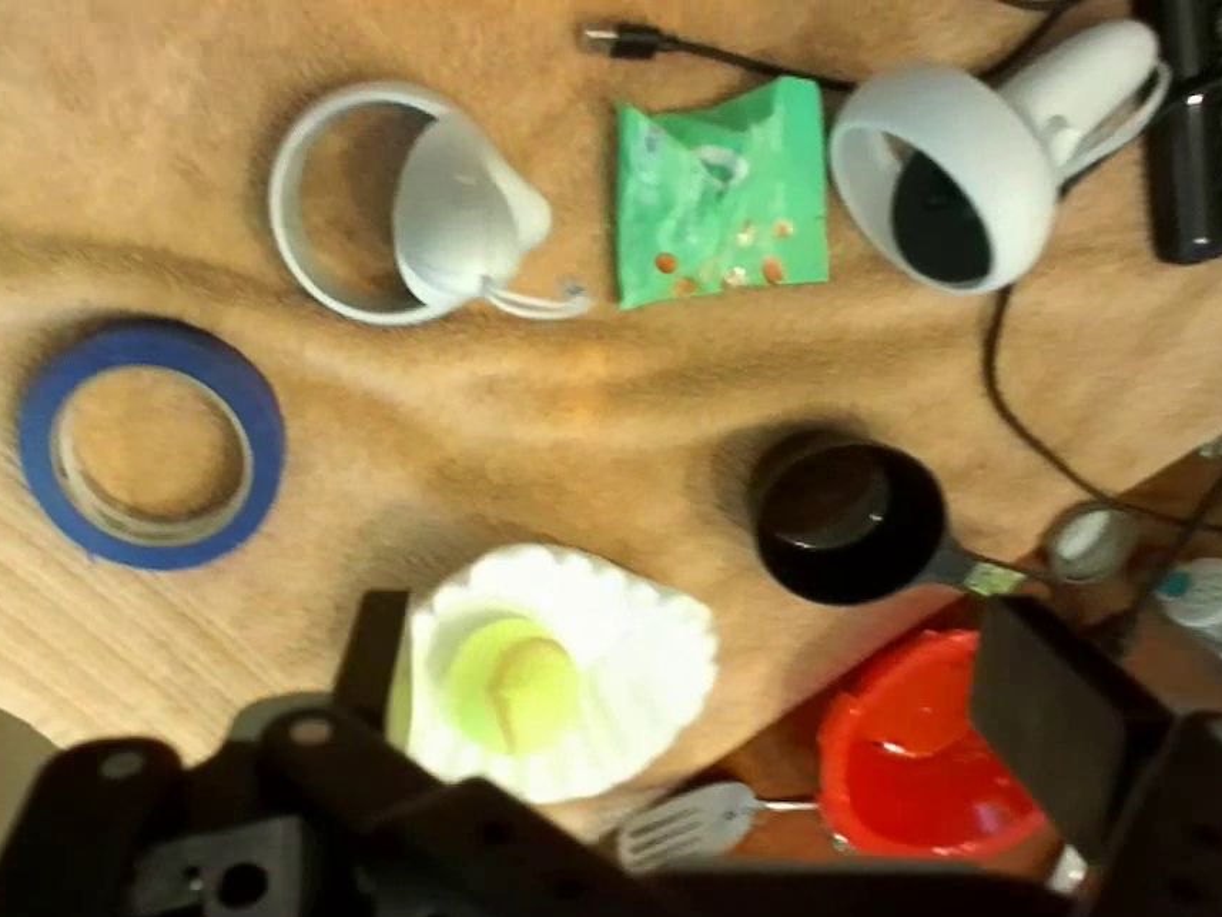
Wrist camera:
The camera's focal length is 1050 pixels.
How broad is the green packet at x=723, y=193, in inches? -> about 3.5 inches
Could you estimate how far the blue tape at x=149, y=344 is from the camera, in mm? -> about 422 millimetres
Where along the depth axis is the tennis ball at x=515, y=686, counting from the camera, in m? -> about 0.477 metres
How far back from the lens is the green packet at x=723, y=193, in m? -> about 0.416 metres
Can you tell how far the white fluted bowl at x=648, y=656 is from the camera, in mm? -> about 499 millimetres
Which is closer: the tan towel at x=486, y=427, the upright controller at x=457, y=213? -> the upright controller
